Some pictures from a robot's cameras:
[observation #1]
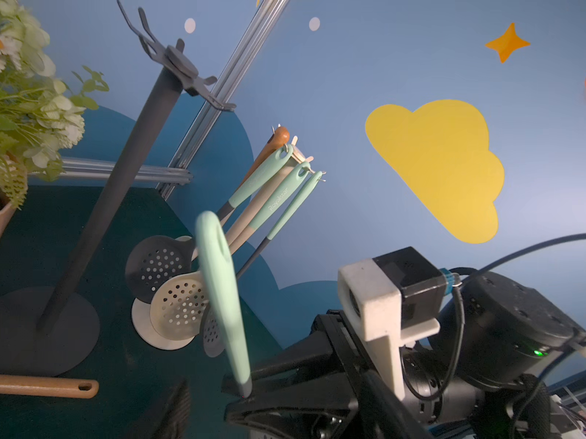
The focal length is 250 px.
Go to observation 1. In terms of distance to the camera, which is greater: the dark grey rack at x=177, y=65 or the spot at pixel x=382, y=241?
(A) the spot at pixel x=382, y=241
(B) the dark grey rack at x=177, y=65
A

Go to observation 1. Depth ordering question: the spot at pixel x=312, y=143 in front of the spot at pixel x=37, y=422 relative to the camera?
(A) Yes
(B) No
B

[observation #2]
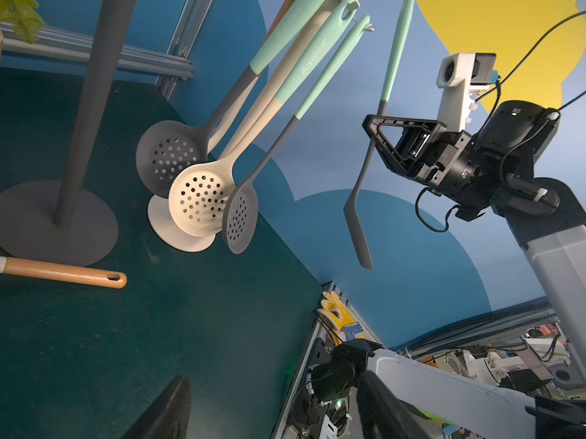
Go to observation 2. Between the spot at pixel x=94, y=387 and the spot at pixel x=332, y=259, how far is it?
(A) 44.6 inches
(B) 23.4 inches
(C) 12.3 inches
B

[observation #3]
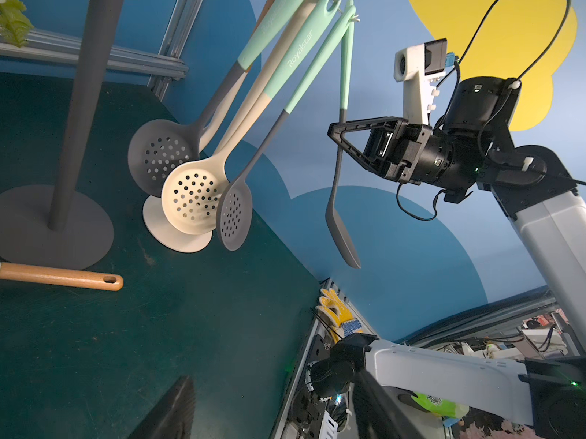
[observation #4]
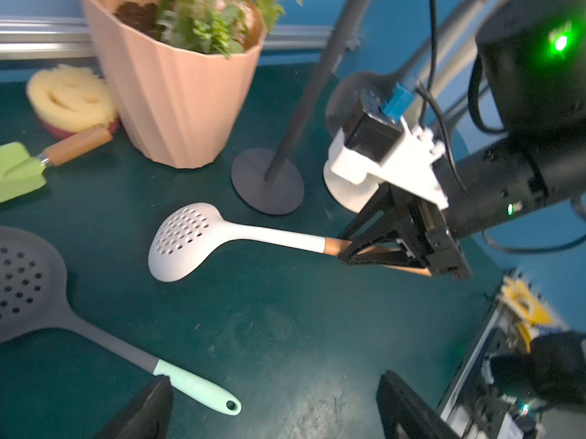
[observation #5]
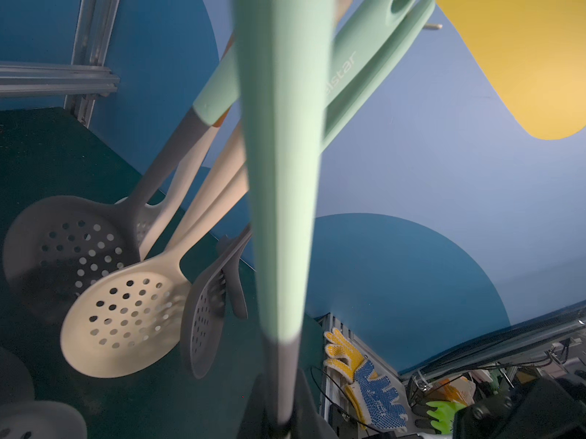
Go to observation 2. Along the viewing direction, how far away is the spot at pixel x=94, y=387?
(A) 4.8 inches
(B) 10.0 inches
B

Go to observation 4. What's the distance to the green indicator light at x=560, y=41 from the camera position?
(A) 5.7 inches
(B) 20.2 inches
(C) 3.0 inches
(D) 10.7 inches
A

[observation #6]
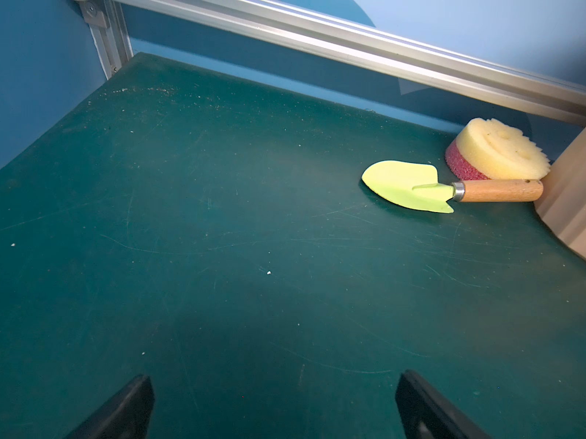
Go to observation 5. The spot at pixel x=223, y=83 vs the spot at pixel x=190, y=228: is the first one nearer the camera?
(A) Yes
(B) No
A

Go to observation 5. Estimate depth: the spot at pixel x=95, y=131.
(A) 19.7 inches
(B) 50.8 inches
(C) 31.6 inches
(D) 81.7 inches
A

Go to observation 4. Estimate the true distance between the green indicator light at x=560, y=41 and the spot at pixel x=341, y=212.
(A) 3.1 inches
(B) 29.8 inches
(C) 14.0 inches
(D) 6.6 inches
C

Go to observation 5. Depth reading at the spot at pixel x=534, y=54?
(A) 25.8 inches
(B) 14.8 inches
B

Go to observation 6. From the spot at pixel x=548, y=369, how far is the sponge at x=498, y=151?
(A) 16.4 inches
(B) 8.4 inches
B

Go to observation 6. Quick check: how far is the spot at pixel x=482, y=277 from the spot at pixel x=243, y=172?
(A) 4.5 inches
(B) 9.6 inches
B

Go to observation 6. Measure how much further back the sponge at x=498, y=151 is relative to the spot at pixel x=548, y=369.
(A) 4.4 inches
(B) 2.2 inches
A

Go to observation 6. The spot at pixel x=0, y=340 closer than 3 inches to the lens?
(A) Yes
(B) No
B

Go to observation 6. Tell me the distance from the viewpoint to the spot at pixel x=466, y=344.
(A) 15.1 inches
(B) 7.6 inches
B

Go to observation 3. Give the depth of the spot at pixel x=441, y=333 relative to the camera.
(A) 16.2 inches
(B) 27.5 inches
B

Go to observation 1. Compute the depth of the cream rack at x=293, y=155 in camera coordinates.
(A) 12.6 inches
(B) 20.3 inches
A

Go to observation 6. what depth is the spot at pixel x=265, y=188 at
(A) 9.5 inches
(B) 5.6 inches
A

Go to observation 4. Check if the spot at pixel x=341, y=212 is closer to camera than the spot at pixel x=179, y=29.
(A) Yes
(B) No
B

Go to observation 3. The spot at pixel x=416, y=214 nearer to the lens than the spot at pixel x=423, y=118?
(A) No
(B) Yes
A

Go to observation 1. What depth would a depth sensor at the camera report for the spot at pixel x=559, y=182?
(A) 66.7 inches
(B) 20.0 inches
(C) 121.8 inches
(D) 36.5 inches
B

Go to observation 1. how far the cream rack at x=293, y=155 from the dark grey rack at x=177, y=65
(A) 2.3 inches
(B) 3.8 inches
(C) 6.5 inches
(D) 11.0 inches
C

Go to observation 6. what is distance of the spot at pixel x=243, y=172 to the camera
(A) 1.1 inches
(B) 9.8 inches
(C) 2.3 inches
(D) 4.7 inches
B

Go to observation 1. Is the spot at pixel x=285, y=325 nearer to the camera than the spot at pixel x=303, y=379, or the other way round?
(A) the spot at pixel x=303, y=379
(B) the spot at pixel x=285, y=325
A

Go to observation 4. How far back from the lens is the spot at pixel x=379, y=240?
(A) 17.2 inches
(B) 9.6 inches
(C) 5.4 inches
B

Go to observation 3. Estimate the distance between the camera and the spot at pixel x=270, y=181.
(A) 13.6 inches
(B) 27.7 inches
B

